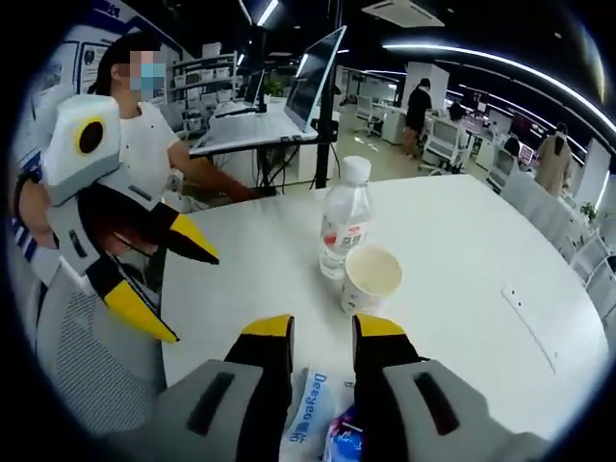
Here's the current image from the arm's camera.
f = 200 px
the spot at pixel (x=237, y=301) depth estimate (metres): 0.251
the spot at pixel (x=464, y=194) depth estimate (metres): 0.589
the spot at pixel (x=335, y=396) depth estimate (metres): 0.157
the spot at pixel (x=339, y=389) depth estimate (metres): 0.163
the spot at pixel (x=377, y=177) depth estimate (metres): 2.412
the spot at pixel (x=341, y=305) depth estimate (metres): 0.261
